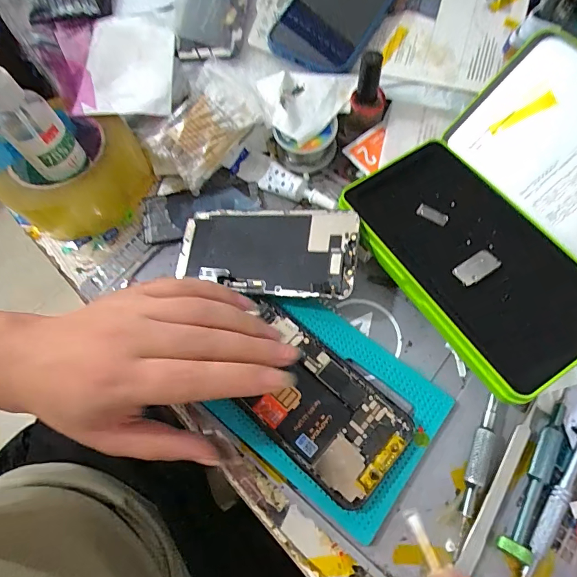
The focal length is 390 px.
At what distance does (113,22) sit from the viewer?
1.271 feet

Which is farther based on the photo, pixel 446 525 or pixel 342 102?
pixel 342 102

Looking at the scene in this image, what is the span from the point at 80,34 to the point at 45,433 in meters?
0.458

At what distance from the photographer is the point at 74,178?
309 millimetres

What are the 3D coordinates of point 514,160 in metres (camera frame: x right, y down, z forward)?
(0.171, -0.097, 0.294)

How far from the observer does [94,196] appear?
12.68 inches

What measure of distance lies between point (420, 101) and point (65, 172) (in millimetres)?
300

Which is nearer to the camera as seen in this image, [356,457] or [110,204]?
[356,457]

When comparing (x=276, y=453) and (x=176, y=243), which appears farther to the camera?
(x=176, y=243)

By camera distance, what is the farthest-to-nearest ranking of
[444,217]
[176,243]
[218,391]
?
[176,243]
[444,217]
[218,391]

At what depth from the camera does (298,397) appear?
26.5 cm

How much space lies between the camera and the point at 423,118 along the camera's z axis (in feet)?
1.107

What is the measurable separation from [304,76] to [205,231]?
0.524 ft

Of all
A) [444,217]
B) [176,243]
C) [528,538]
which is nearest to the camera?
[528,538]

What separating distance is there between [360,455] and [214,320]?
129mm

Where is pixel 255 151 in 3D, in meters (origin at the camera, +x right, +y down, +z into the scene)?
(-0.029, -0.123, 0.351)

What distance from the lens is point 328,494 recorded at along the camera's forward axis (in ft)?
0.806

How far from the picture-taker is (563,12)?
294 mm

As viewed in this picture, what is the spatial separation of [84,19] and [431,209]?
40.5 centimetres

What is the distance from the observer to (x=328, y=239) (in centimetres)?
28.8

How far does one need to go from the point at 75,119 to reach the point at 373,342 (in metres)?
0.312

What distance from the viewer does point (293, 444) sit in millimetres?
254

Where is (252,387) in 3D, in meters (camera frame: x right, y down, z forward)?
(-0.019, 0.053, 0.208)
